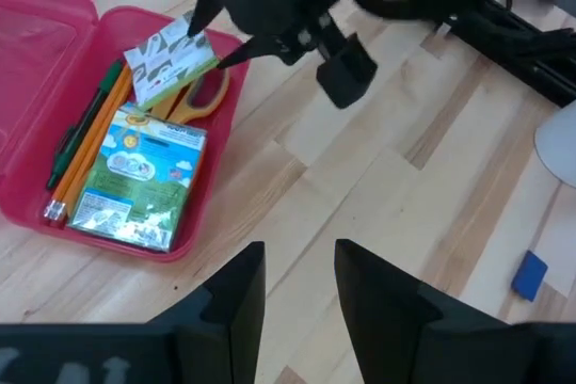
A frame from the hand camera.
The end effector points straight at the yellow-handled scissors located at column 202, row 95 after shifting 7 centimetres to the left and 3 centimetres up.
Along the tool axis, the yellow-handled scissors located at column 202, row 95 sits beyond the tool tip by 24 centimetres.
